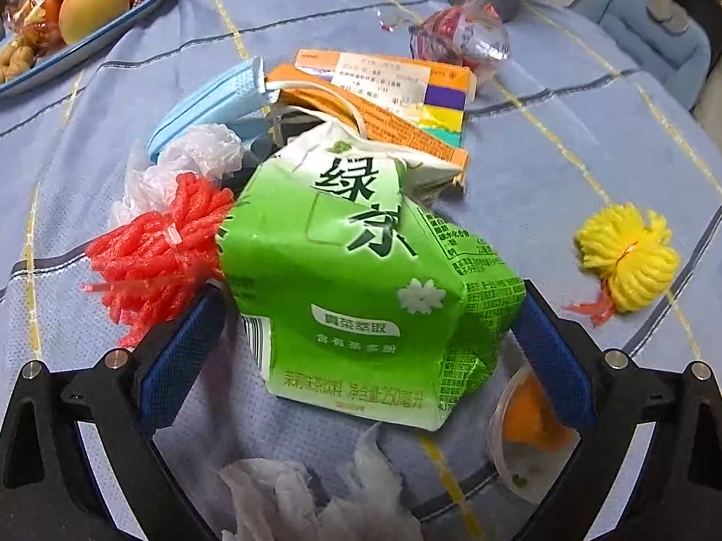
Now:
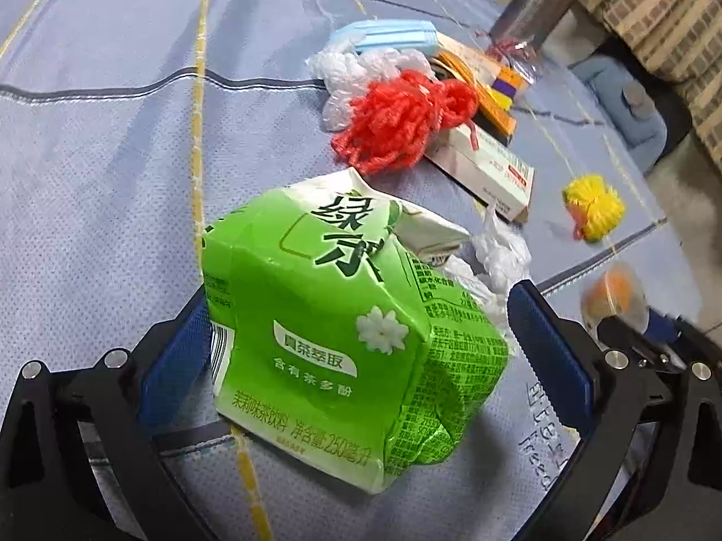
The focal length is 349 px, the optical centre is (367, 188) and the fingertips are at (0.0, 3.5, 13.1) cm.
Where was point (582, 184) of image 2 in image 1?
[601, 230]
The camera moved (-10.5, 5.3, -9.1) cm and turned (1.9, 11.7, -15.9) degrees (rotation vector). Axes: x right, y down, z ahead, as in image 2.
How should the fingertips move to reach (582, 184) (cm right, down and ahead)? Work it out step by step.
In image 1: (601, 230)
Lens distortion: too large to triangulate
Depth by eye: about 24.6 cm
Right of the camera: about 17.5 cm
Down from the camera: about -0.3 cm
Offset = (right, down, depth) - fingertips = (17.5, -0.3, 24.6) - (0.0, 3.5, 13.1) = (17.5, -3.8, 11.5) cm
Would closing now pinch that exact spot? no
